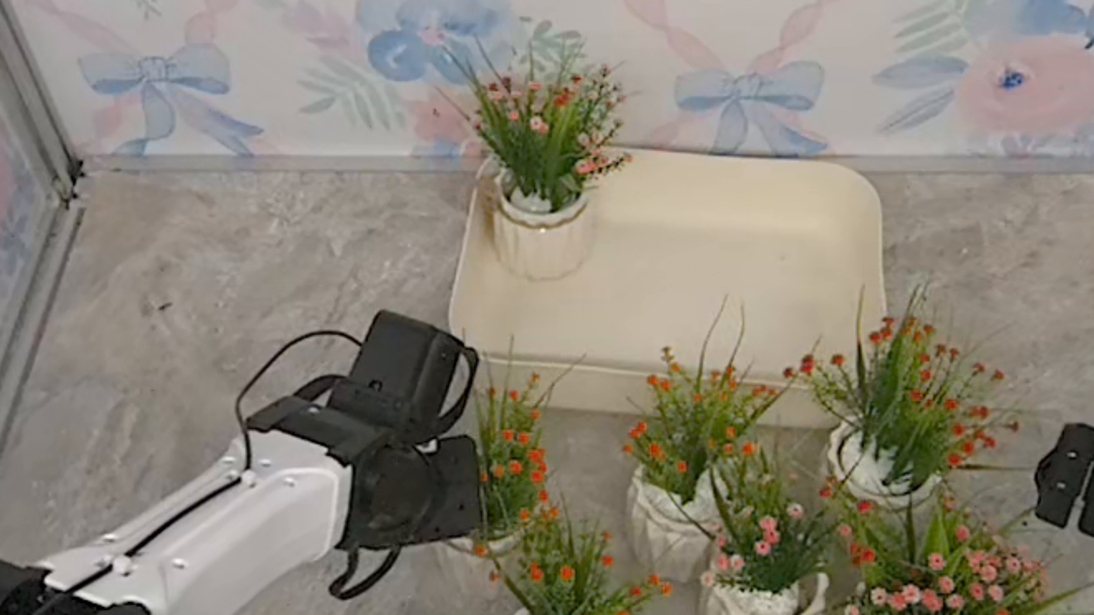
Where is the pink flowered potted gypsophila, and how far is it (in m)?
(544, 120), 1.042 m
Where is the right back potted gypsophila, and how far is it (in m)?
(899, 400), 0.927 m
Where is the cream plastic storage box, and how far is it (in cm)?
(750, 259), 114.9 cm
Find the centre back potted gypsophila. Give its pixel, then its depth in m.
(693, 416), 0.911 m
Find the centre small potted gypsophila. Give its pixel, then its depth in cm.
(766, 576), 85.7 cm
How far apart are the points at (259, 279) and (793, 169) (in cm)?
50.1
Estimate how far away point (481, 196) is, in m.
1.101
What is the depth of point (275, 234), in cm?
118.4
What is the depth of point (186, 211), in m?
1.205
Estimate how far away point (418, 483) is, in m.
0.776
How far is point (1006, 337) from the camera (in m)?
1.107
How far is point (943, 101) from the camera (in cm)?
122.4
